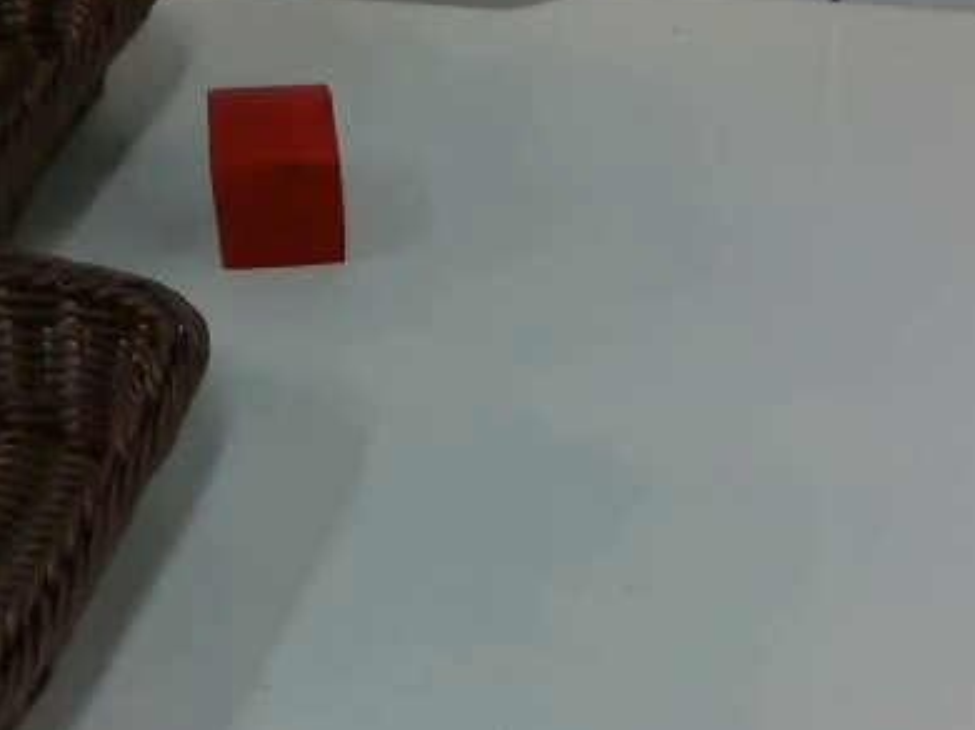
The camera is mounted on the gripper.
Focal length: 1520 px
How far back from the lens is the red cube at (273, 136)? 0.570 m
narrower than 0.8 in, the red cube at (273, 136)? No
